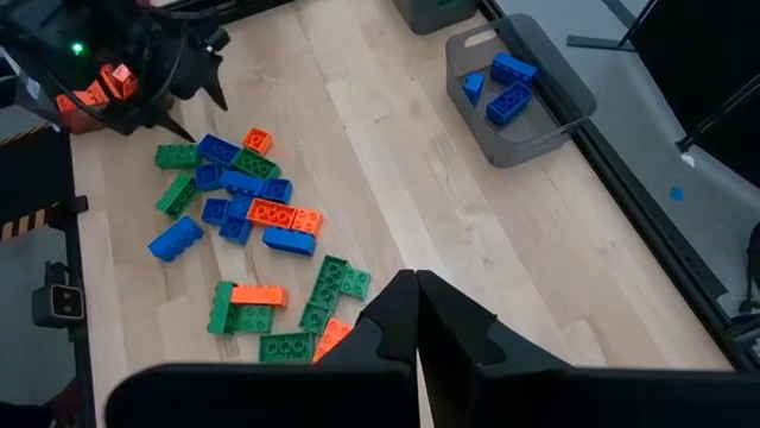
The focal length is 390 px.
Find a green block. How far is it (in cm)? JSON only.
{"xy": [181, 192], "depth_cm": 53.7}
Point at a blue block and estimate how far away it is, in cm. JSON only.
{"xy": [183, 232], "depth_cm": 51.3}
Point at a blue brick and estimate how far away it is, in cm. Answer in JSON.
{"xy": [507, 105], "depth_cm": 56.0}
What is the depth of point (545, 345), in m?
0.460
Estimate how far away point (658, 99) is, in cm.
152.9
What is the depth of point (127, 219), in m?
0.559
